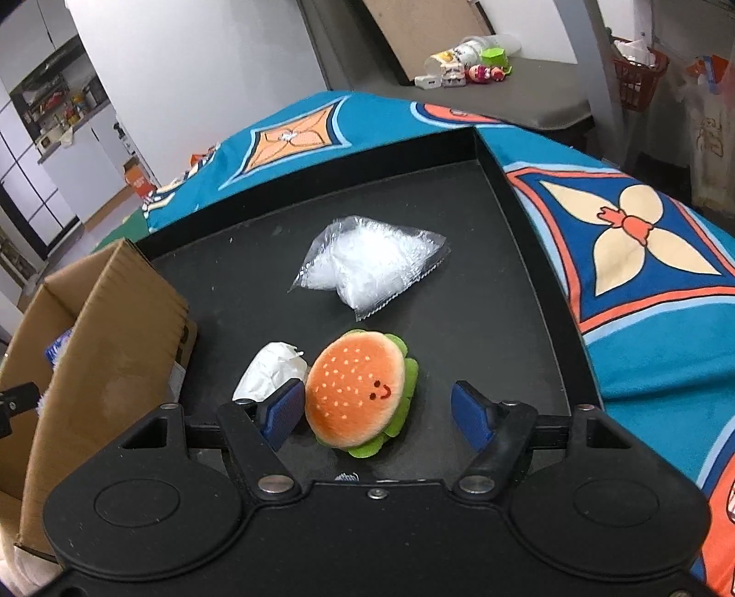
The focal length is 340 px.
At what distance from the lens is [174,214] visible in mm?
404

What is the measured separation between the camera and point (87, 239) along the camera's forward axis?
1.801 meters

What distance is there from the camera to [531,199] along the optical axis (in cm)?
22.5

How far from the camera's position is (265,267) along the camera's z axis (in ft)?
0.857

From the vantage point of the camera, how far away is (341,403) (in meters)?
0.142

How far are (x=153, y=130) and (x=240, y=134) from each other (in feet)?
3.264

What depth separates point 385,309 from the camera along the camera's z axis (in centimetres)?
20.4

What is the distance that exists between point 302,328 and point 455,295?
0.317ft

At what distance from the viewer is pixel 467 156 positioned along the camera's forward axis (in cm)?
26.7

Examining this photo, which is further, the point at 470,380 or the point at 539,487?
the point at 470,380

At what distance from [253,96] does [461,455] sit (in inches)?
62.08

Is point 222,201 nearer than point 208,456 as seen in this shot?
No

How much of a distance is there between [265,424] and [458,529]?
6.6 centimetres

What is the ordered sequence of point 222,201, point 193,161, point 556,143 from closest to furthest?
point 556,143
point 222,201
point 193,161

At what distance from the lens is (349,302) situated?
7.20 inches

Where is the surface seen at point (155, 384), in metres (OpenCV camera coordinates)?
(-0.134, 0.050, 0.171)

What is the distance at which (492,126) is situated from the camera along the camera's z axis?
303 mm

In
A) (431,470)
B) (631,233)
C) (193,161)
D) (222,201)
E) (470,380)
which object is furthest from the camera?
(193,161)

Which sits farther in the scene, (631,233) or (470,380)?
(631,233)

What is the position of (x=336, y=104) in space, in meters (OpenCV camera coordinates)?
(-0.064, -0.302, 0.462)

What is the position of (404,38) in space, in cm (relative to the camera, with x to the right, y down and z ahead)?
(5.3, -52.7, 53.6)

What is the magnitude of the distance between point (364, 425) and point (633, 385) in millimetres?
134

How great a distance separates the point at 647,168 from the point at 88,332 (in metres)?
0.821
